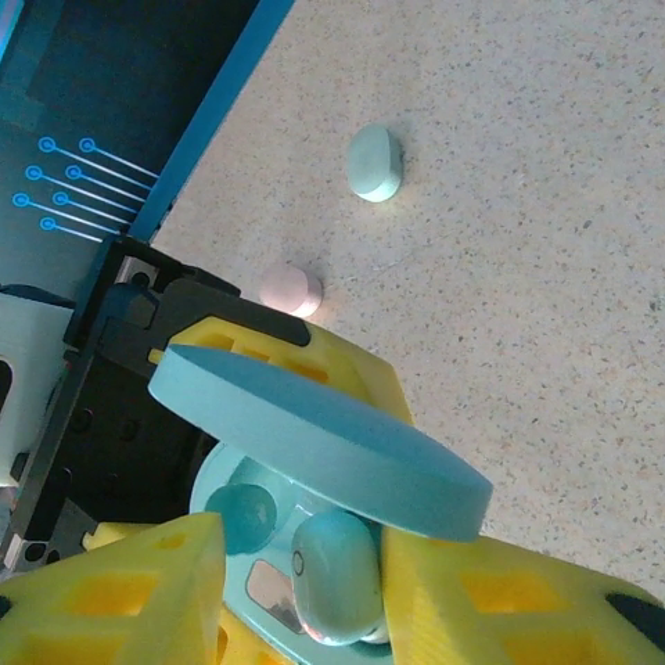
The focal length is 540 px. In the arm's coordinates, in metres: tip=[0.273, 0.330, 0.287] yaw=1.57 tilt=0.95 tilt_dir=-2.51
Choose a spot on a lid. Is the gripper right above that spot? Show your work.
Lid: pixel (322, 437)
Going straight down, the gripper lands at: (303, 539)
Offset right in the image: about 0.018 m
Offset up in the image: about 0.016 m
Image right, in the arm's axes = (cos(yaw), sin(yaw)) = (cos(1.57), sin(1.57)) = (0.001, 1.000)
Image up, in the arm's axes = (-sin(yaw), cos(yaw)) = (-1.000, 0.001)
Move = offset right * image right + offset up * image up = 0.018 * (0.001, 1.000) + 0.016 * (-1.000, 0.001) = (-0.016, 0.018) m
Goal = tip + move = (0.273, 0.330) + (-0.016, 0.018) = (0.257, 0.348) m
Length of the move = sqrt((-0.016)^2 + 0.018^2) = 0.024 m
Lined up (within 0.02 m)? 0.024 >= 0.02, so no
